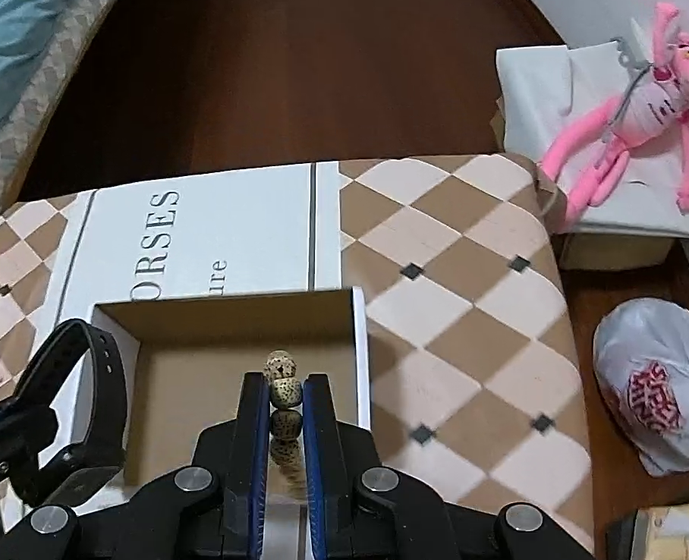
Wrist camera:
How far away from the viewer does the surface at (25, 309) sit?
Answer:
Looks like 0.360 meters.
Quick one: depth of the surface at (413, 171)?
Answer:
Maybe 0.391 meters.
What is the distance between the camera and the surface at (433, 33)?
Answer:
1.196 meters, roughly.
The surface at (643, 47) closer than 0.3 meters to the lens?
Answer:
no
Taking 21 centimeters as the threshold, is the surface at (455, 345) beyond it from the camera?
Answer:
yes
